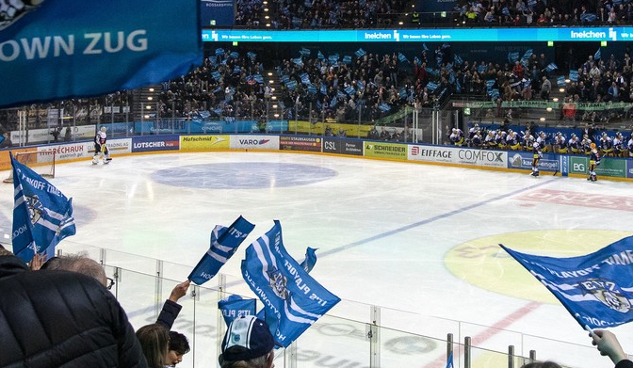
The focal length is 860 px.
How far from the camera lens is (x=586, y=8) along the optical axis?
36.3 meters

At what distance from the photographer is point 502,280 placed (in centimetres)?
1616

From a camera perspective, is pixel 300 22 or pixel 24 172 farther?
pixel 300 22

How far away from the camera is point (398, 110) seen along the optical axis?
1573 inches

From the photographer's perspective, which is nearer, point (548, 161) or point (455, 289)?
point (455, 289)

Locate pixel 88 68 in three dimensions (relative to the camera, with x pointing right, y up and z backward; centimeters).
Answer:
(-62, 32, -237)

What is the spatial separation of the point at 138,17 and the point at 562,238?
1859 cm

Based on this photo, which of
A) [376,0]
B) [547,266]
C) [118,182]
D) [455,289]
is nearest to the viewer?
[547,266]

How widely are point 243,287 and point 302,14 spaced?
33.6m

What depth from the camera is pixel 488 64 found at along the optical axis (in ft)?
135

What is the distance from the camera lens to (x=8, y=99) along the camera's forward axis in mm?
2278

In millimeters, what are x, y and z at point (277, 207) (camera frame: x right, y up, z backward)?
(-1077, -644, -24772)

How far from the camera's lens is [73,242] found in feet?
63.1

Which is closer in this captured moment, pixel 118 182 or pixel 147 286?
pixel 147 286

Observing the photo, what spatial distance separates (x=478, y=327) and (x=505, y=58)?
105 feet

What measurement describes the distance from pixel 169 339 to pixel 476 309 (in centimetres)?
926

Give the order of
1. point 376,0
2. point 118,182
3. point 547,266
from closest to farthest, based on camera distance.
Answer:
1. point 547,266
2. point 118,182
3. point 376,0

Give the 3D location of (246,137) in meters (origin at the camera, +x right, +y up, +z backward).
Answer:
(-3.37, 2.29, -42.18)

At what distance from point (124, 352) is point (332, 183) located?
27.8m

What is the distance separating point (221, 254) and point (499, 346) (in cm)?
569

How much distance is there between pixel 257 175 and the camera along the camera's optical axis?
32546 mm

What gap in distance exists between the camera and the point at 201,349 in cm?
1112

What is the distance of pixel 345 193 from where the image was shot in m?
27.6
